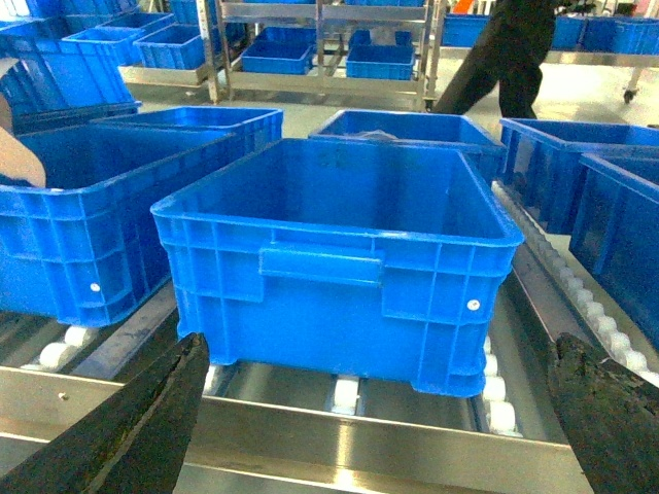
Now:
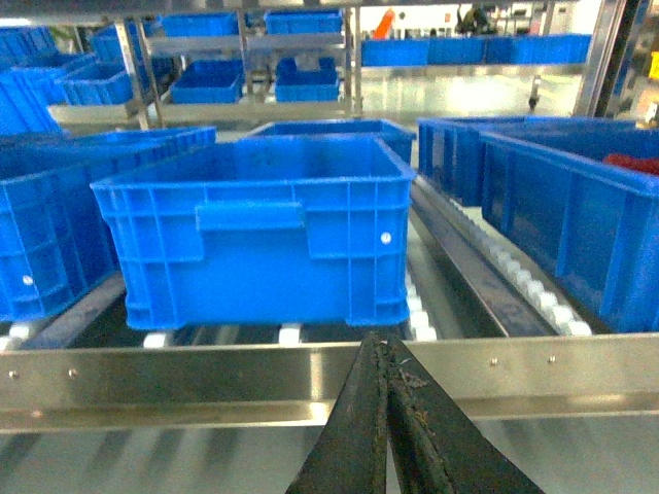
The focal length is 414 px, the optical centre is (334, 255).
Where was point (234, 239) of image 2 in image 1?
[298, 284]
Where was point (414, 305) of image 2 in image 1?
[489, 367]
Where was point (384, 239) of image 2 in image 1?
[471, 306]
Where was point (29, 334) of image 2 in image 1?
[81, 343]
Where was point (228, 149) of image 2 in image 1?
[296, 147]
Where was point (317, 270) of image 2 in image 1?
[387, 328]
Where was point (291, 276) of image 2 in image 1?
[357, 330]
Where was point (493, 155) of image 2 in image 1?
[596, 184]
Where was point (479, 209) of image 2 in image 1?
[567, 239]
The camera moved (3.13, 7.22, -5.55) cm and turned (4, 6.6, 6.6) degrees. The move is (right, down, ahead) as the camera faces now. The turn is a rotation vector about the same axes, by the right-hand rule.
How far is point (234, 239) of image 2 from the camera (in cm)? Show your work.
In image 1: (298, 284)
Lens distortion: small
Without the rotation = (298, 284) rotated by (-4, -6.6, -6.6) degrees = (254, 321)
Disparity in y = 321 - 239 = 82 px
Pixels from centre = 321 - 255 = 66 px
Depth = (focal length × move down - pixels from centre × move ahead) / disparity = (414 × 7.22 - 66 × (-5.55)) / 82 = (2989.08 - (-366.3)) / 82 = 3355.38 / 82 = 40.9 cm
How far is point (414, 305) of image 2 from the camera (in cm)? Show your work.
In image 1: (489, 367)
Lens distortion: small
Without the rotation = (489, 367) rotated by (-4, -6.6, -6.6) degrees = (452, 378)
Disparity in y = 378 - 305 = 73 px
Pixels from centre = 378 - 255 = 123 px
Depth = (focal length × move down - pixels from centre × move ahead) / disparity = (414 × 7.22 - 123 × (-5.55)) / 73 = (2989.08 - (-682.65)) / 73 = 3671.73 / 73 = 50.3 cm
